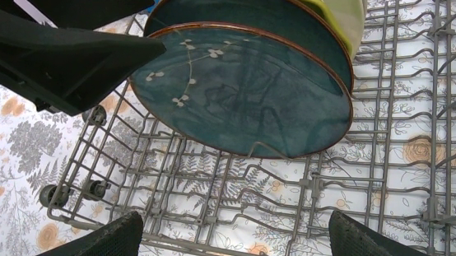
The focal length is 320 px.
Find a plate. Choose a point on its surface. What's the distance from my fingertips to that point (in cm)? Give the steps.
Where the fingertips would meet: at (234, 218), depth ≈ 14.9 cm
Plate: at (229, 2), depth ≈ 24.9 cm
Ahead = object depth - fingertip depth = 24.9 - 14.9 = 10.0 cm
Right of the fingertips ≈ -0.5 cm
Down from the fingertips ≈ -15.4 cm
Straight-line distance = √(ahead² + right² + down²) = √(10.0² + (-0.5)² + (-15.4)²) = 18.4 cm
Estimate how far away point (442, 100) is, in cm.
35.4
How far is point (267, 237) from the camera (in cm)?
36.6
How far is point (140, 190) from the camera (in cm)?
45.7
